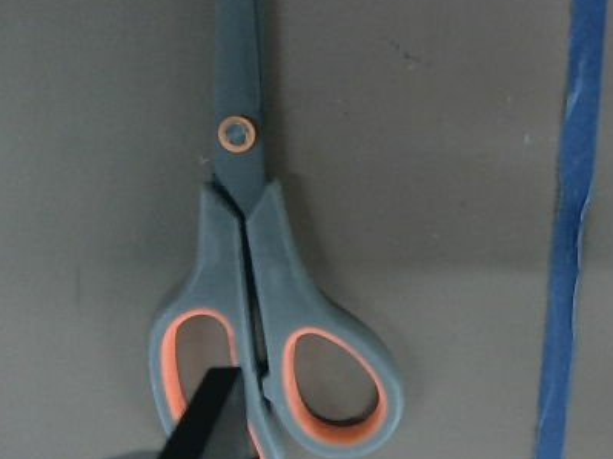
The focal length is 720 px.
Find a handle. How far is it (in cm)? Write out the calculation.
Location: (297, 310)
Endpoints: (252, 261), (376, 448)
Size in the image = sqrt((376 - 252)**2 + (448 - 261)**2) = 224 px
Actual size ~ 7.3 cm
Depth = focal length * actual size / size in the image = 720 * 7.3 / 224 = 23.5 cm
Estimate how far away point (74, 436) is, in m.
0.243
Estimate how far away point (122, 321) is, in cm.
23.2
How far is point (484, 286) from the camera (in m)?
0.225
